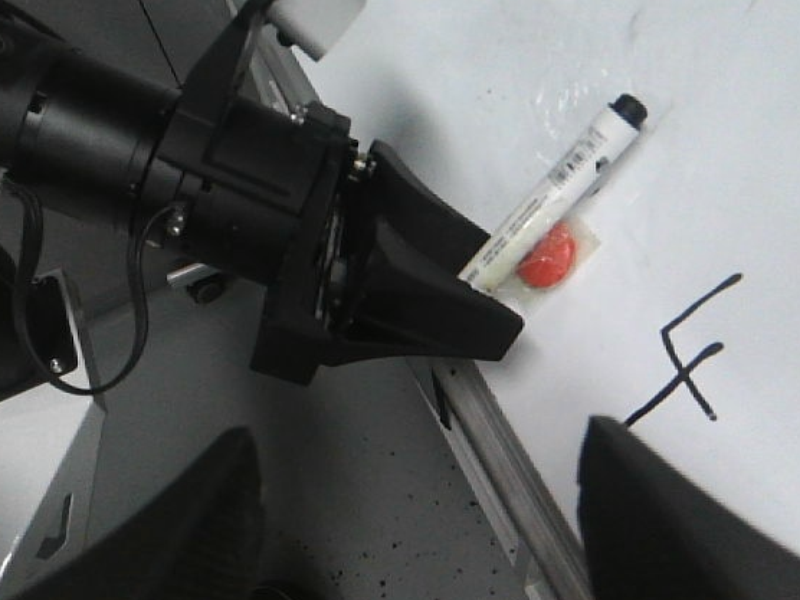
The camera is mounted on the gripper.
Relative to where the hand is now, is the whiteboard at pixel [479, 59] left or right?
Right
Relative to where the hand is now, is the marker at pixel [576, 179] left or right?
Right
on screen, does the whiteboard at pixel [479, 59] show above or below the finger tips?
Above
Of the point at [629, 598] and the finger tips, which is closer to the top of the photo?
The finger tips
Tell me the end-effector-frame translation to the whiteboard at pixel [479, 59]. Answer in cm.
Right by 3.0 centimeters, up by 5.2 centimeters, forward by 25.2 centimeters
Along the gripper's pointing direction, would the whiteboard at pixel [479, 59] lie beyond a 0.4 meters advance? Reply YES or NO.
NO
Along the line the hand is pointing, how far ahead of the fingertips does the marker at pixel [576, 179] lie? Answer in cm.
17.6 centimeters
